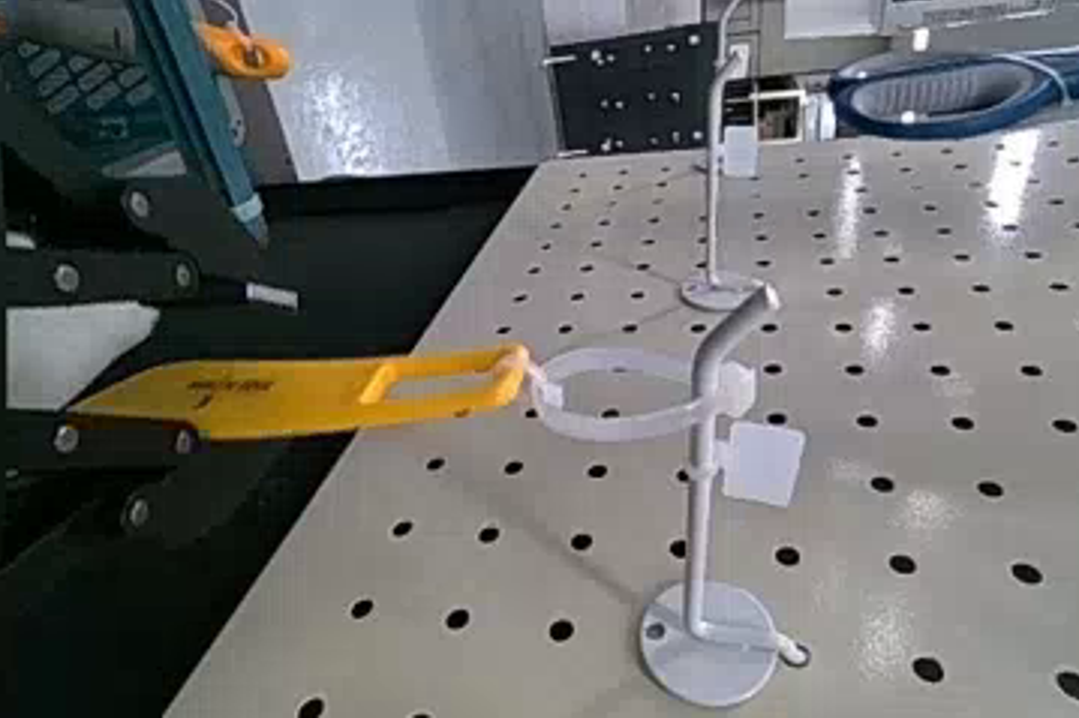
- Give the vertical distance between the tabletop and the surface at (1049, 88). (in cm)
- Its height is 8.7cm.
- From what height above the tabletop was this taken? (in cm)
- It's 15.1cm up.
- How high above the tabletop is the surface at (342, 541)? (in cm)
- It's 0.0cm up.
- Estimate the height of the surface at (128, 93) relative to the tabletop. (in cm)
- It's 11.0cm up.
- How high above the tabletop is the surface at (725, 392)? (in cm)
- It's 8.3cm up.
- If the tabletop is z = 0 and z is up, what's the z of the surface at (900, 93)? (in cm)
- Its height is 8.6cm.
